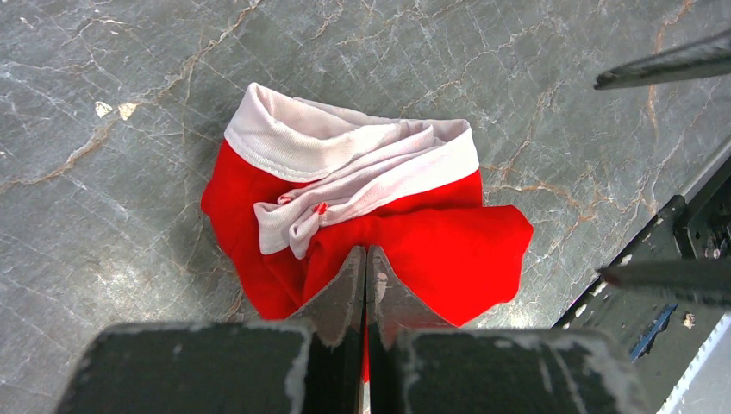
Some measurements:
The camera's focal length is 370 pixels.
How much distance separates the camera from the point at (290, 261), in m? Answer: approximately 0.140 m
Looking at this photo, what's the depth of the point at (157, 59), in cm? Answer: approximately 13.7 cm
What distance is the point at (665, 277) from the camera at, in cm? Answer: approximately 11.0 cm
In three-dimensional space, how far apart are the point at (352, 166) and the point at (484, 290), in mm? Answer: approximately 83 mm
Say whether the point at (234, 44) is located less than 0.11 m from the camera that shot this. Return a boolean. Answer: false
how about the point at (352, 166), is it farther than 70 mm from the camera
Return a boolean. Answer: true
